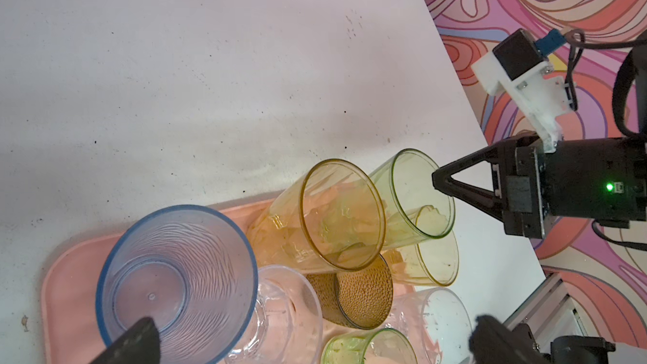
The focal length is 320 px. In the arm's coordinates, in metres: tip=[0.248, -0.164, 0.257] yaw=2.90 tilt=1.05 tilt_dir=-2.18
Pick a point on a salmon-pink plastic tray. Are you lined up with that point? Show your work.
Salmon-pink plastic tray: pixel (73, 345)
Where the gripper would land if it went straight down: (156, 337)
Offset right in the picture: about -0.058 m
Offset up in the picture: about -0.005 m
Picture right, in the arm's axes = (cos(yaw), sin(yaw)) = (cos(2.90), sin(2.90)) = (-0.971, 0.239)
Picture up, in the arm's axes = (-sin(yaw), cos(yaw)) = (-0.239, -0.971)
Move = offset right * picture right + offset up * picture up = -0.058 * (-0.971, 0.239) + (-0.005) * (-0.239, -0.971) = (0.058, -0.009) m
New position = tip + move = (0.248, -0.164) + (0.058, -0.009) = (0.306, -0.173) m
Distance to move = sqrt(0.058^2 + (-0.009)^2) = 0.059 m
Lined up (within 0.02 m)? 0.059 >= 0.02, so no
